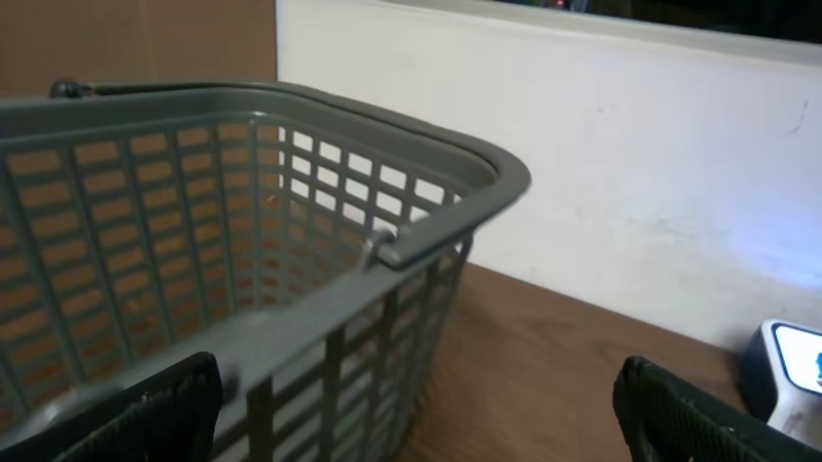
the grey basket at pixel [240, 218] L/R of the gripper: left
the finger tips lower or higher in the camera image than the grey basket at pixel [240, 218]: lower
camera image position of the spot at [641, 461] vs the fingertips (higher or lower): lower
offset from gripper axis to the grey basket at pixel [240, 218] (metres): left 0.167 and down 0.093
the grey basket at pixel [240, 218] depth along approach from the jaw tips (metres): 0.294
